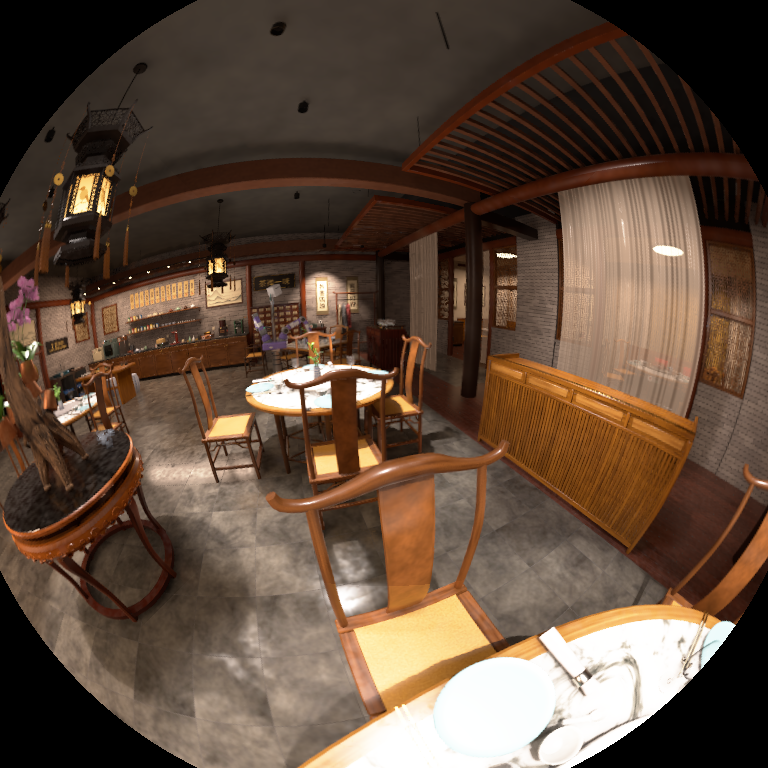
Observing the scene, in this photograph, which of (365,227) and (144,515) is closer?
(144,515)

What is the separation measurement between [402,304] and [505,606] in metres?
7.82

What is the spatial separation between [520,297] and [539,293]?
1.563 ft

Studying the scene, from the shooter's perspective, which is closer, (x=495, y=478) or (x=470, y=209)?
(x=495, y=478)

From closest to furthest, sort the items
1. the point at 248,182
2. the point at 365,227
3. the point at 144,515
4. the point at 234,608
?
the point at 234,608 → the point at 144,515 → the point at 248,182 → the point at 365,227

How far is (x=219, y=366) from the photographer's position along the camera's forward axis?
5.95 m

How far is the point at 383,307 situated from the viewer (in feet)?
23.95

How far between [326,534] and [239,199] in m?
5.19

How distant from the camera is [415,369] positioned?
5539mm

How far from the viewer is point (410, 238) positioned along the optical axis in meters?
4.86

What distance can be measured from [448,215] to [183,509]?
509.1 centimetres

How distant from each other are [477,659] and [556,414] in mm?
1701

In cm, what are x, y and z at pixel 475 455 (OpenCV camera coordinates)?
(90.4, 70.7, 236.7)

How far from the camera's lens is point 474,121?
46.76 inches

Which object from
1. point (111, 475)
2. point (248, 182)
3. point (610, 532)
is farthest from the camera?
point (248, 182)

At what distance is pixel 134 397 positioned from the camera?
3.85 metres

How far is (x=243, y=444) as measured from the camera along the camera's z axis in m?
2.54

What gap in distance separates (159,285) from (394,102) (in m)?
7.50

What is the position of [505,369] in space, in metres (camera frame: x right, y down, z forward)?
(1.100, -0.131, 2.151)

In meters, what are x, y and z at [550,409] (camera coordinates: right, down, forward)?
(1.285, 0.197, 1.693)

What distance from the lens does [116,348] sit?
470.3 centimetres

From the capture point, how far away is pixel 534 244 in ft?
11.84

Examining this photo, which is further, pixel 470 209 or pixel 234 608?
pixel 470 209
